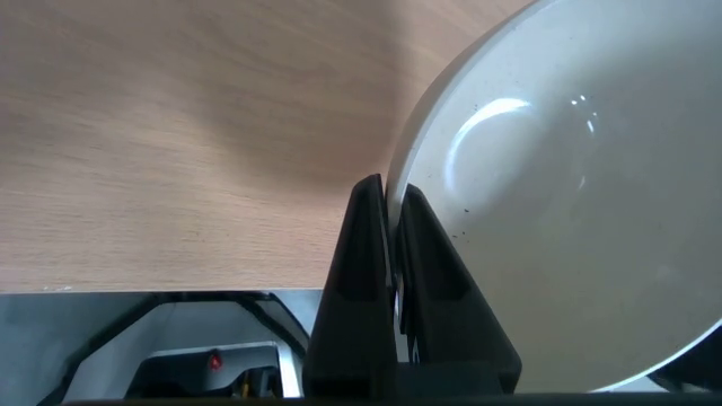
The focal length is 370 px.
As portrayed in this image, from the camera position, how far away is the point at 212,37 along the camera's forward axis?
0.146 meters

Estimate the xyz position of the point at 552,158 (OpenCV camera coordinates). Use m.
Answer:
(0.083, -0.021, 0.158)

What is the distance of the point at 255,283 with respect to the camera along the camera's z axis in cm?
15.8

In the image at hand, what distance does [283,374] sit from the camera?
768 mm

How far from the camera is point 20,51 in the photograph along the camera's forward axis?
0.364 ft

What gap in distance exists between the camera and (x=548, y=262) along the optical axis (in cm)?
16.3

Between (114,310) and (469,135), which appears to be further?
(114,310)

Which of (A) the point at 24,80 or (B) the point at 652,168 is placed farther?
(B) the point at 652,168

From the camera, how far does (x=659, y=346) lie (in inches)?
5.49

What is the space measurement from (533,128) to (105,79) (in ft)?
0.532

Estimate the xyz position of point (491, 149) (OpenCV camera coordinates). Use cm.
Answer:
(5.5, -2.4, 15.3)

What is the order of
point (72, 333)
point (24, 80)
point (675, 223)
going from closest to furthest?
point (24, 80), point (675, 223), point (72, 333)

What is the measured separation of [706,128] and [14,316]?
3.269 ft

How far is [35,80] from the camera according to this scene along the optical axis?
11.3cm

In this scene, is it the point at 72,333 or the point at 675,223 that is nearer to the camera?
the point at 675,223

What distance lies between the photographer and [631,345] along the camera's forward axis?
0.142m

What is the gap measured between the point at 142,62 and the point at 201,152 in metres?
0.037

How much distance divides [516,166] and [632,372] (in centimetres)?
9.0

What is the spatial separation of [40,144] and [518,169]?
0.575 feet

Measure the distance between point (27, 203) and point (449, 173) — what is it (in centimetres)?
14.6

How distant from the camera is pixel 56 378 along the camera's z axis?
737mm

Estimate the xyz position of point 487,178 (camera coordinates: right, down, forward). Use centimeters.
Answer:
(5.5, -1.2, 15.7)

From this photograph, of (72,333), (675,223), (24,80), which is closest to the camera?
(24,80)
